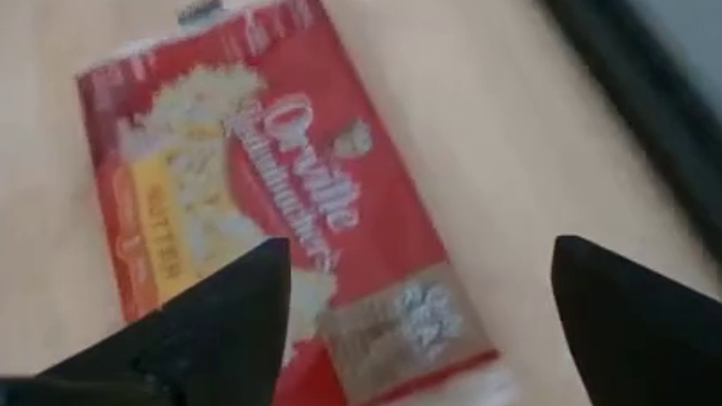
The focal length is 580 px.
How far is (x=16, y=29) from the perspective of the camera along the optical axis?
0.846 ft

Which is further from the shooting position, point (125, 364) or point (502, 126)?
point (502, 126)

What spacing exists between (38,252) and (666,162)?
8.45 inches

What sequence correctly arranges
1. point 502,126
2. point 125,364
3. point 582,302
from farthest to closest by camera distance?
point 502,126 > point 582,302 > point 125,364

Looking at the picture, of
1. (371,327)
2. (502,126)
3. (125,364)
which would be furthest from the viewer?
(502,126)

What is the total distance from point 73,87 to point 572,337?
21.9 centimetres

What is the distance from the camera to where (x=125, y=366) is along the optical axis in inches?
2.40

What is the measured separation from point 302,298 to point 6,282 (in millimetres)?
118

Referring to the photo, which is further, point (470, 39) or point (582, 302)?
point (470, 39)

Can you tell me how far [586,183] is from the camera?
6.91 inches

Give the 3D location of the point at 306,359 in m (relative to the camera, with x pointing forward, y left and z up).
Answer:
(0.159, 0.015, -0.042)

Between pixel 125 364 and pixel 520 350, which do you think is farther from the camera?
pixel 520 350

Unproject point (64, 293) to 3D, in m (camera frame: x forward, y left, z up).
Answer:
(0.201, 0.102, -0.031)

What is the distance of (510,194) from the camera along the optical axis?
7.07 inches

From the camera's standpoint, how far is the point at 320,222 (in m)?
0.17

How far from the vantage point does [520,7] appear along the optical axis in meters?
0.20

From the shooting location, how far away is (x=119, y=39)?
0.790 feet

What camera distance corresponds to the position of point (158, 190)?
0.19m

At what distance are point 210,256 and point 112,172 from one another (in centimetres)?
5.2

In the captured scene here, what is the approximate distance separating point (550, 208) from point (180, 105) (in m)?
0.13

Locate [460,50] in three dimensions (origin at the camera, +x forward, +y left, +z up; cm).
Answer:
(20.2, -3.6, 5.5)

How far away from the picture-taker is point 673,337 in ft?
0.23

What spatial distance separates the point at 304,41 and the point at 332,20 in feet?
0.09
